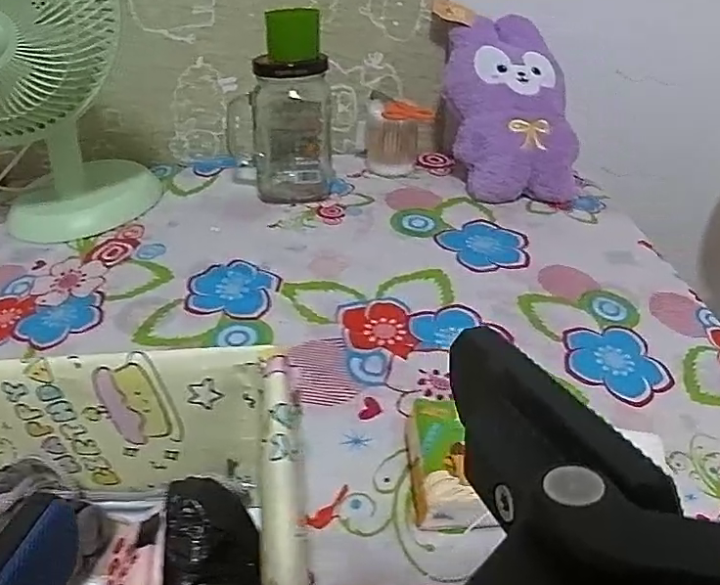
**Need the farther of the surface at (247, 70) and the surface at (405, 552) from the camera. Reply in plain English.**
I think the surface at (247, 70).

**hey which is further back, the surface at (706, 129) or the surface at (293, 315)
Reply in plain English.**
Probably the surface at (706, 129).

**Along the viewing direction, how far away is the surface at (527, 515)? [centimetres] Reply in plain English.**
Close to 6.4 cm.

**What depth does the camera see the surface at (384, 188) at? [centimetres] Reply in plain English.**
Estimated at 62.0 cm.

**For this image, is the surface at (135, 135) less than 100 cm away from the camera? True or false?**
true

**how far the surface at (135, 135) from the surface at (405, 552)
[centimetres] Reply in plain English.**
roughly 58.6 cm

